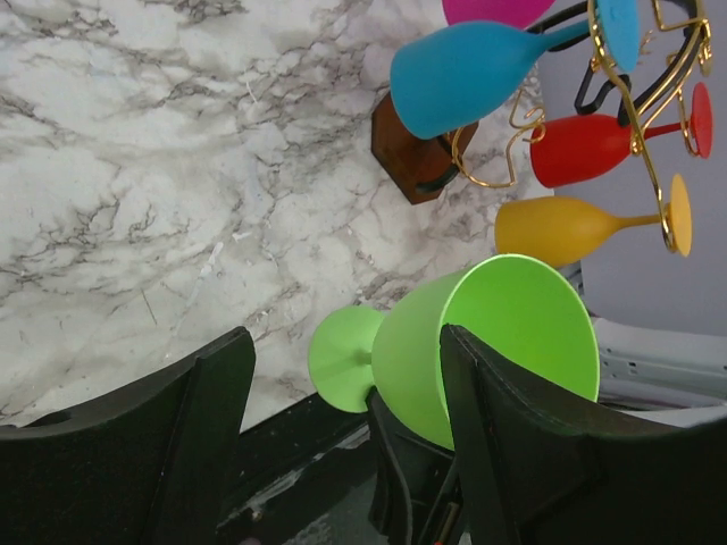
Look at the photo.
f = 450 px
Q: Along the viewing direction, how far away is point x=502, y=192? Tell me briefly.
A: Depth: 27.3 inches.
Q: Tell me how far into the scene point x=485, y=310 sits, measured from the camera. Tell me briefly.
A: 8.7 inches.
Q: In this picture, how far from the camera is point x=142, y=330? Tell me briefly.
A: Estimated at 13.9 inches.
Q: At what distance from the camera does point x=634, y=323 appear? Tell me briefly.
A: About 32.0 inches from the camera.
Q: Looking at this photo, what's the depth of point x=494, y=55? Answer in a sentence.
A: I'd say 12.7 inches.
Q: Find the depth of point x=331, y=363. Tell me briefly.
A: Maybe 12.0 inches.
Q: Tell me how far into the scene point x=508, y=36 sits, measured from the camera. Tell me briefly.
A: Roughly 12.5 inches.
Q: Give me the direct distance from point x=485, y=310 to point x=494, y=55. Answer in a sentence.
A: That's roughly 8.2 inches.
